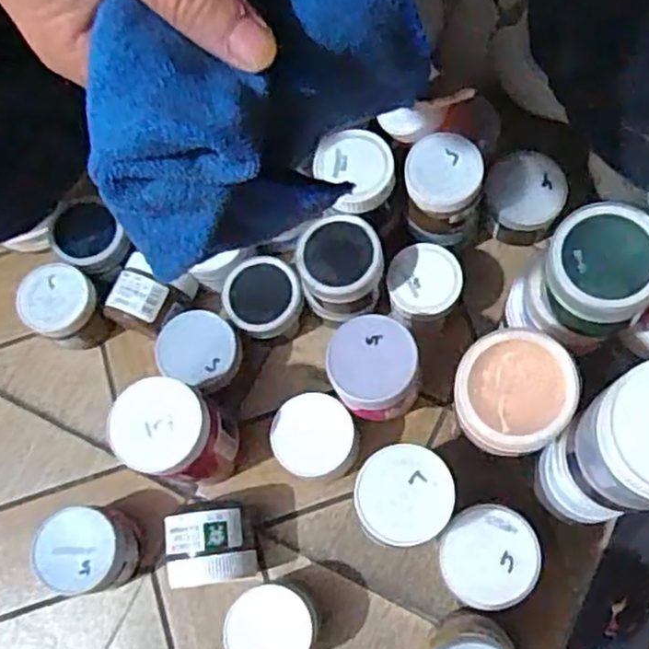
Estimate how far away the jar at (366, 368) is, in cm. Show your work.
Opposite edges: (372, 314), (372, 421)
Physical span ≈ 7.2 cm
Apparent span = 421 - 314 = 107 px
Focal length ≈ 710 px
Distance = focal length * physical span / apparent span = 710 * 7.2 / 107 = 47.8 cm
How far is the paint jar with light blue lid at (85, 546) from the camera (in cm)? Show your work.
Opposite edges: (30, 552), (140, 551)
Physical span ≈ 7.9 cm
Apparent span = sqrt((140 - 30)^2 + (552 - 551)^2) = 110 px
Distance = focal length * physical span / apparent span = 710 * 7.9 / 110 = 51.0 cm
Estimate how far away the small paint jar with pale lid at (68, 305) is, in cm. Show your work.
Opposite edges: (14, 305), (100, 305)
Physical span ≈ 6.9 cm
Apparent span = 100 - 14 = 86 px
Distance = focal length * physical span / apparent span = 710 * 6.9 / 86 = 57.0 cm
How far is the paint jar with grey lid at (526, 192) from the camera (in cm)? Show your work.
Opposite edges: (526, 151), (526, 246)
Physical span ≈ 7.8 cm
Apparent span = 246 - 151 = 95 px
Distance = focal length * physical span / apparent span = 710 * 7.8 / 95 = 58.3 cm
